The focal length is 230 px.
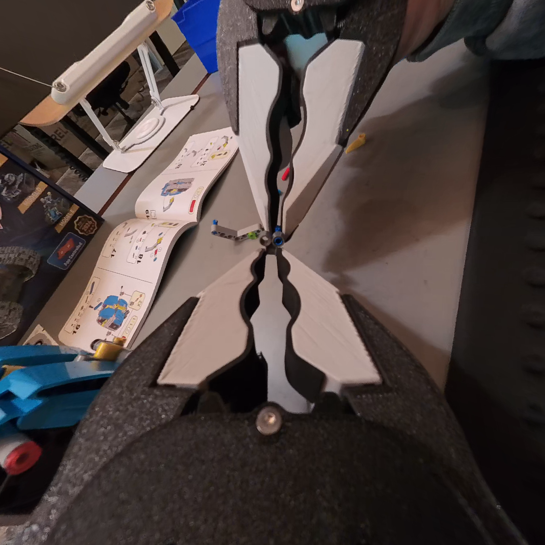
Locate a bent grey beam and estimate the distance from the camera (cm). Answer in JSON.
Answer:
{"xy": [236, 233], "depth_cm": 23.5}

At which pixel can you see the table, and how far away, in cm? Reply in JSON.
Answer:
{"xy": [383, 236], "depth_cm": 18.0}

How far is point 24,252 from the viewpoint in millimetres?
301

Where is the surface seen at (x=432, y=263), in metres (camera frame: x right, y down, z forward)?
(0.110, -0.006, 0.157)

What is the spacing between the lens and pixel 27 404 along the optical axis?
0.083m

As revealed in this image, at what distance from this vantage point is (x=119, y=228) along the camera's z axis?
0.312 m

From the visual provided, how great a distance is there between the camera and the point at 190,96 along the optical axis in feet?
1.600

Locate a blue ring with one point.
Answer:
(277, 240)

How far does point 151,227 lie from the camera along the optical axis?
0.282m

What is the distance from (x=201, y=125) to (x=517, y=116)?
42.0 cm

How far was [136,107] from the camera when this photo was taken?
249.6 cm

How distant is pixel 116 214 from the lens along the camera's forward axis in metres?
0.376

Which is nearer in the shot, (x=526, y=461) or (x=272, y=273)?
(x=526, y=461)

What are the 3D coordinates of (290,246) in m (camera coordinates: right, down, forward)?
(0.017, -0.024, 0.211)

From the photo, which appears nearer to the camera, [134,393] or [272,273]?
[134,393]

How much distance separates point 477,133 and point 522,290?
15.0cm

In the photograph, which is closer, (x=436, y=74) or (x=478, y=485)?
(x=478, y=485)

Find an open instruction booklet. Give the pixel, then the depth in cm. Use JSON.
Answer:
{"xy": [165, 236], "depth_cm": 26.2}

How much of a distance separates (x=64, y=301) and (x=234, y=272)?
1.121ft

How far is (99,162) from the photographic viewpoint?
97.26 inches

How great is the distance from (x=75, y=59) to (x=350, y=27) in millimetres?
427
